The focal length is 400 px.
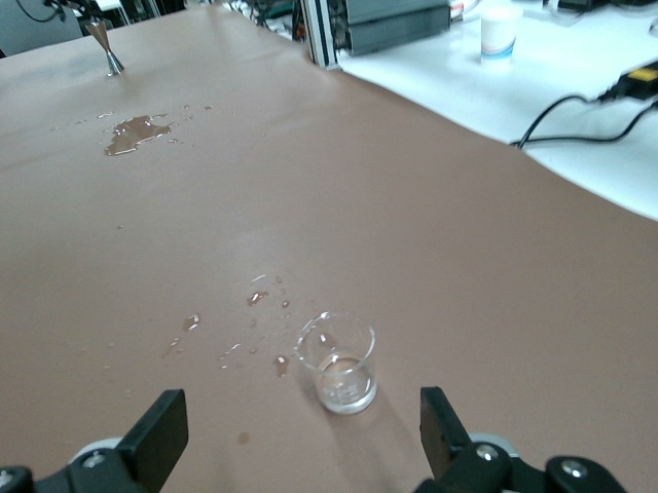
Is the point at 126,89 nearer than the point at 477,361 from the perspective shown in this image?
No

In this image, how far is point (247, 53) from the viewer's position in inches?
39.73

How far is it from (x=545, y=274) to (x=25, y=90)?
4.471ft

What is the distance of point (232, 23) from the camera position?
1332 mm

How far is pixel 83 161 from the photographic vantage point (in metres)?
0.676

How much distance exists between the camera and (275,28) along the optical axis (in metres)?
1.189

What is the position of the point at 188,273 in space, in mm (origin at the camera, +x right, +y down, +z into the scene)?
(-150, 27, 418)

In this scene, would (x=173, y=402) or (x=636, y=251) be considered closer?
(x=173, y=402)

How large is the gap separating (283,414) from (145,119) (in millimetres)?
699

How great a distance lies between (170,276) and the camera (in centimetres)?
41.9

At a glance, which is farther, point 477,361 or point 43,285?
point 43,285

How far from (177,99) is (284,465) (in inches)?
31.20

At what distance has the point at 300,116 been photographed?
66.7 centimetres

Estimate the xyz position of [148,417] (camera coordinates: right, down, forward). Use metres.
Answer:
(-0.058, 0.054, 0.125)

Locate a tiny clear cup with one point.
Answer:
(337,363)

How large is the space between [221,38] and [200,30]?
0.663 feet

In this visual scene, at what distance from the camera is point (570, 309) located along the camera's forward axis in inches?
12.35

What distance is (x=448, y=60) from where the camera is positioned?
0.784m
